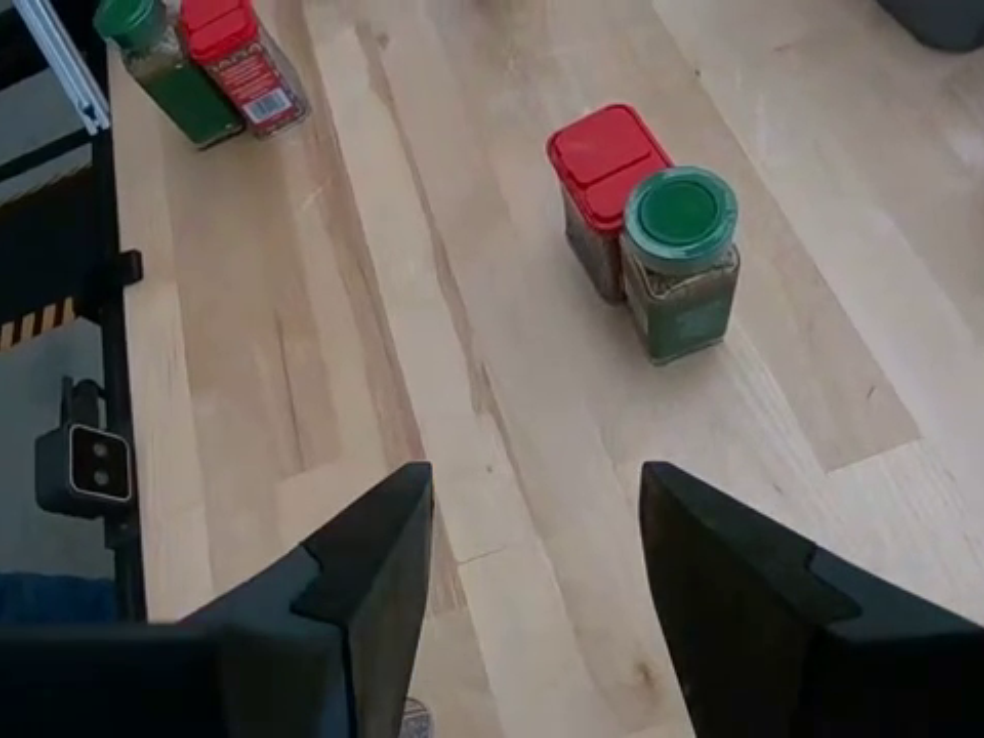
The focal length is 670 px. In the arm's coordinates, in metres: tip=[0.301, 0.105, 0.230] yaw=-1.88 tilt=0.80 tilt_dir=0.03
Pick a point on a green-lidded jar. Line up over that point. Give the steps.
Green-lidded jar: pixel (681, 212)
Spot straight below the gripper: (653, 586)
Error right in the picture ≈ 0.032 m
Error up in the picture ≈ 0.136 m
Picture right, in the arm's axes = (cos(yaw), sin(yaw)) = (cos(-1.88), sin(-1.88)) = (-0.304, -0.953)
Picture up, in the arm's axes = (-sin(yaw), cos(yaw)) = (0.953, -0.304)
Move = error right × picture right + error up × picture up = 0.032 × (-0.304, -0.953) + 0.136 × (0.953, -0.304) = (0.120, -0.072) m
Goal = tip + move = (0.301, 0.105) + (0.120, -0.072) = (0.421, 0.033) m
Distance to move = √(0.120² + (-0.072)²) = 0.140 m
Lined up before moving (within 0.02 m)? 0.140 ≥ 0.02, so no
